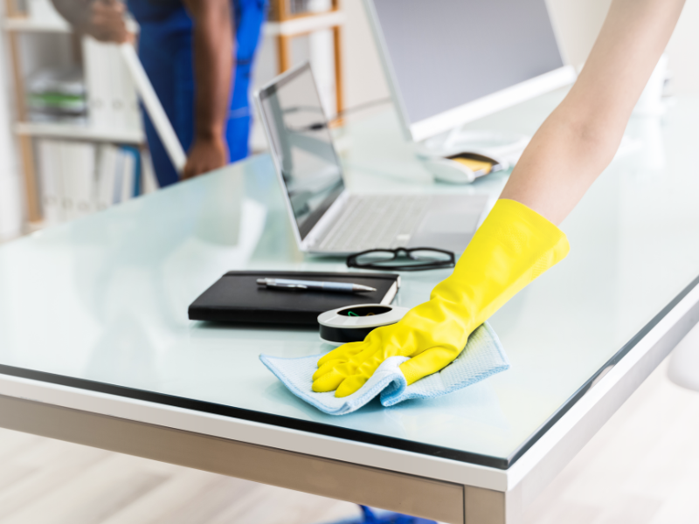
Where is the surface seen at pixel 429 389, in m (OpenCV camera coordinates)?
(0.07, 0.11, 0.81)

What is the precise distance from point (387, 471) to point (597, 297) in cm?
43

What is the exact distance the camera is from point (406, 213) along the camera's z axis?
1.43 metres

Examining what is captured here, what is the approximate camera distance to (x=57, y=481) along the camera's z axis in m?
2.00

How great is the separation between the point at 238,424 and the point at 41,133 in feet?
10.8

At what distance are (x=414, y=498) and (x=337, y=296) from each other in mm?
341

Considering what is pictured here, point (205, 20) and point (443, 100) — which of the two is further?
point (205, 20)

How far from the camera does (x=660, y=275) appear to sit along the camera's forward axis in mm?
1121

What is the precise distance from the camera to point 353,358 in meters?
0.85

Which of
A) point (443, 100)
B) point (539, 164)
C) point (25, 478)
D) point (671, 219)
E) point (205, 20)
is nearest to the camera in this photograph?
point (539, 164)

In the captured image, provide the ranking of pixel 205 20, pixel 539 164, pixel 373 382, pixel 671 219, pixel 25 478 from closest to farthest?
pixel 373 382
pixel 539 164
pixel 671 219
pixel 25 478
pixel 205 20

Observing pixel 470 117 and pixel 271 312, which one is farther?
pixel 470 117

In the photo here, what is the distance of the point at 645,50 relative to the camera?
983 millimetres

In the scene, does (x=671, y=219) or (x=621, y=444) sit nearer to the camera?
(x=671, y=219)

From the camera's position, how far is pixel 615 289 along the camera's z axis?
109 centimetres

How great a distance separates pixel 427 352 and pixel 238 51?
218cm

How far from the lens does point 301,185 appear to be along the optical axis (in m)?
1.32

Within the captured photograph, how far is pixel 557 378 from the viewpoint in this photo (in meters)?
0.85

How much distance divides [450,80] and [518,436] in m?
1.10

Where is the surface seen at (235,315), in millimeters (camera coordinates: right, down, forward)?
(-125, 59, 1002)

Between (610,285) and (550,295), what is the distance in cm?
8

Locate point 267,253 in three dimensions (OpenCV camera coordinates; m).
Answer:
(-0.11, -0.01, 1.29)

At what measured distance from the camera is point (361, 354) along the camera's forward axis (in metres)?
0.85
